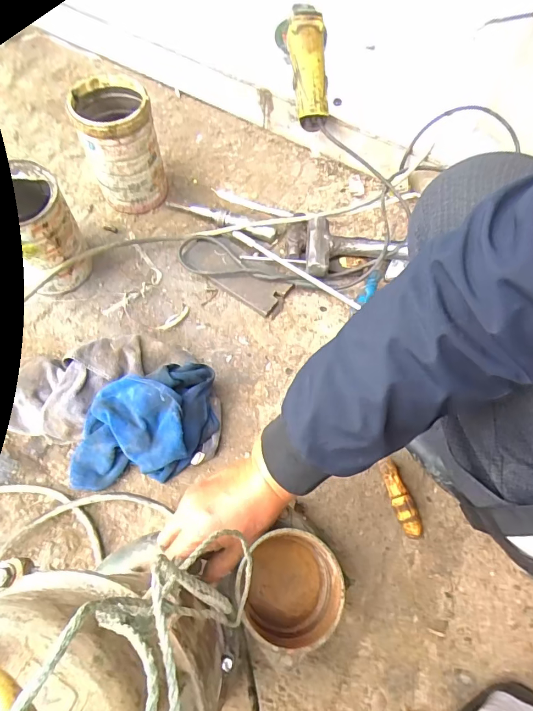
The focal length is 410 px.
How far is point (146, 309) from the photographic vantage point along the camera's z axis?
0.727 m

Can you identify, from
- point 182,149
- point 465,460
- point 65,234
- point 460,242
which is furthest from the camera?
point 182,149

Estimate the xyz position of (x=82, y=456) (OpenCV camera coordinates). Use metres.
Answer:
(-0.263, 0.145, 0.587)

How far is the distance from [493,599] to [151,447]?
49.4cm

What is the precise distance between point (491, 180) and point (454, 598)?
50.9cm

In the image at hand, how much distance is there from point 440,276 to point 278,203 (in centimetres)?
62.5

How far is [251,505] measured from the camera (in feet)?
1.254

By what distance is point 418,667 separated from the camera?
506 mm

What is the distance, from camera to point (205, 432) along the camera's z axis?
0.595 meters

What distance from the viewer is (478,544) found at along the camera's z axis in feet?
1.867

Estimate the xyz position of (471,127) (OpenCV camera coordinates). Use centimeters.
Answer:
(38.0, -42.3, 76.3)

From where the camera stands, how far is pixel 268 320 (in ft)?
2.365

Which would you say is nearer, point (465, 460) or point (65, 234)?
point (465, 460)

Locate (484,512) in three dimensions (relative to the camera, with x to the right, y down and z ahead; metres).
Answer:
(0.250, 0.180, 0.471)

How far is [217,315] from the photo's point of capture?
2.388 ft

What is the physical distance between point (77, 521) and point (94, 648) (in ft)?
1.556

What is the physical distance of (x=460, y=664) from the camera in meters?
0.508

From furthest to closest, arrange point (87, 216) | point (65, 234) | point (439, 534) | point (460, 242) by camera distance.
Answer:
point (87, 216) → point (65, 234) → point (439, 534) → point (460, 242)

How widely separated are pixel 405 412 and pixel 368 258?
1.571 feet

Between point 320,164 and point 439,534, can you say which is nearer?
point 439,534

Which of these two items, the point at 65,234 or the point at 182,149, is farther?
the point at 182,149

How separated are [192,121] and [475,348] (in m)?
0.919

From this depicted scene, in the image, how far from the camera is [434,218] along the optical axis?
35.6cm
